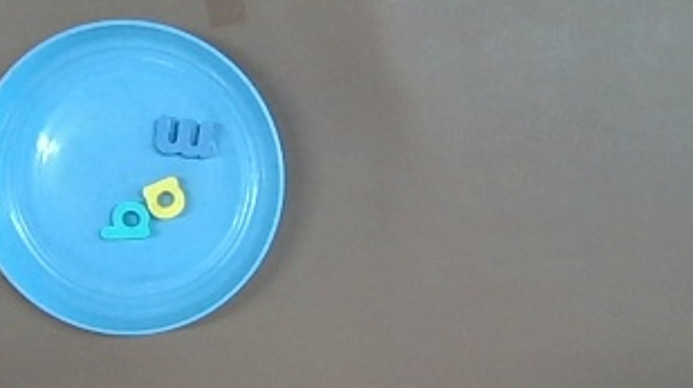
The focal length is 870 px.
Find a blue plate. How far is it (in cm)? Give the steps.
Pixel: (68, 146)
Edges: (126, 21), (126, 333)
Apparent size = 333 - 21 = 312 px
Real size: about 19.7 cm
Distance from the camera = focal length * real size / apparent size = 870 * 19.7 / 312 = 54.9 cm
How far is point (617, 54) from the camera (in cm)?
56.7
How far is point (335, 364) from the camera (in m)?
0.588
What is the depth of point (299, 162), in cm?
57.1
